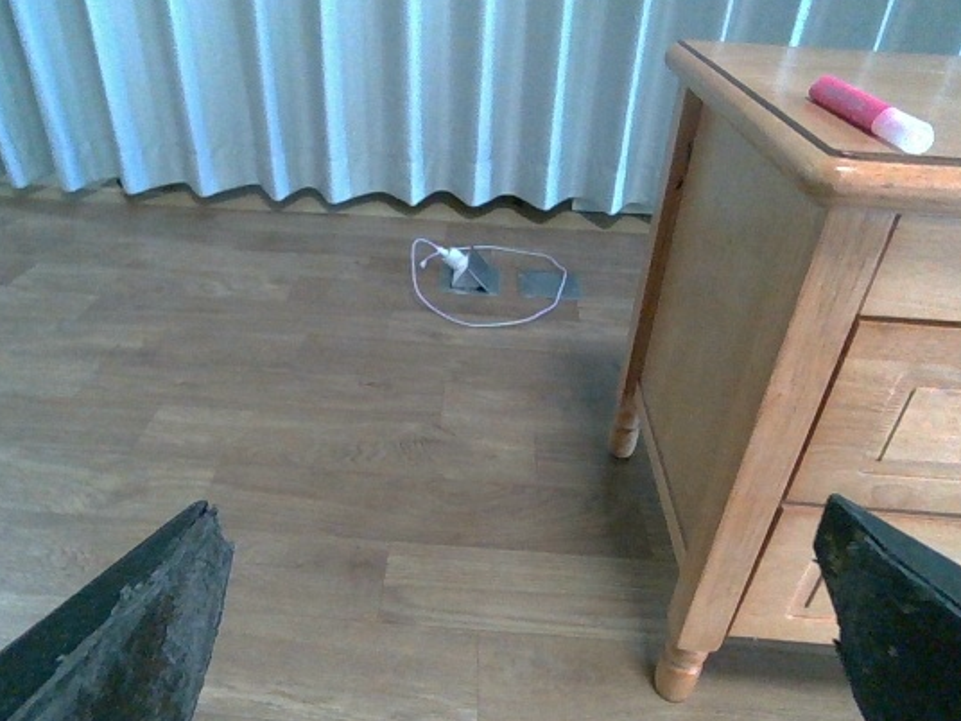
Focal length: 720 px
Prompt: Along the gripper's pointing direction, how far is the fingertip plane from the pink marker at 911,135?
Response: 307mm

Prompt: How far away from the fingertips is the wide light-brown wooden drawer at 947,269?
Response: 418mm

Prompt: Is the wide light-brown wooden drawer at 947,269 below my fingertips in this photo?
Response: no

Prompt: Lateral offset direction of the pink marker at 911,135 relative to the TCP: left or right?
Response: right

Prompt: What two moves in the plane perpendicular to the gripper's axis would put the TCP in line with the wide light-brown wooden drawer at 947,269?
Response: 278mm right, 76mm down

